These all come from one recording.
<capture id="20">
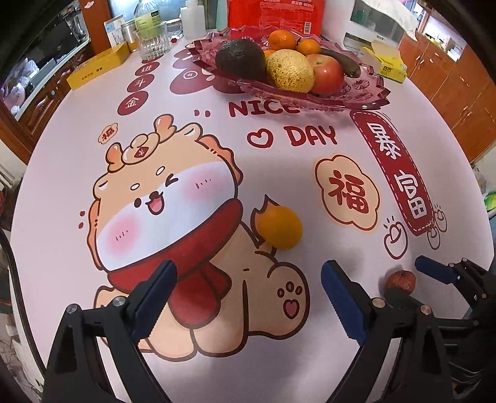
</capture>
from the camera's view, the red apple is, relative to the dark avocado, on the right.
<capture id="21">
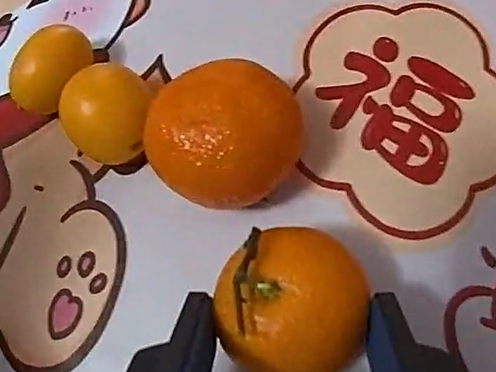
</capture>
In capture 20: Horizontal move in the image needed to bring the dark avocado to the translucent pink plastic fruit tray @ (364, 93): right.
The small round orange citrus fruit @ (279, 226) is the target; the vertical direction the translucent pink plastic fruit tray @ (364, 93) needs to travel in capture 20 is down.
